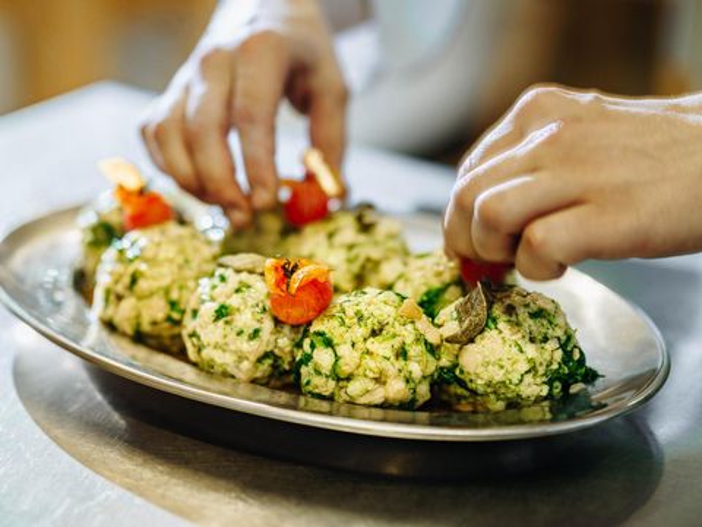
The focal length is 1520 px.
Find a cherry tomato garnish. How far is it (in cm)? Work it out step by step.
Position in the image: (297, 289)
Endpoints: (268, 259), (321, 312)
Size in pixels = √((321 − 268)² + (312 − 259)²) = 75 px
Real size ≈ 3.2 cm
Distance = focal length × real size ÷ size in pixels = 1520 × 3.2 ÷ 75 = 64.9 cm
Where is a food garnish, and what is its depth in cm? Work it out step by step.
Position in the image: (312, 191)
Endpoints: (296, 226), (325, 161)
Size in pixels = √((325 − 296)² + (226 − 161)²) = 71 px
Real size ≈ 3.7 cm
Distance = focal length × real size ÷ size in pixels = 1520 × 3.7 ÷ 71 = 79.2 cm
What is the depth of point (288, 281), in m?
0.665
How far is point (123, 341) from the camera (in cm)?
70.7
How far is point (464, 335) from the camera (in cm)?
64.7
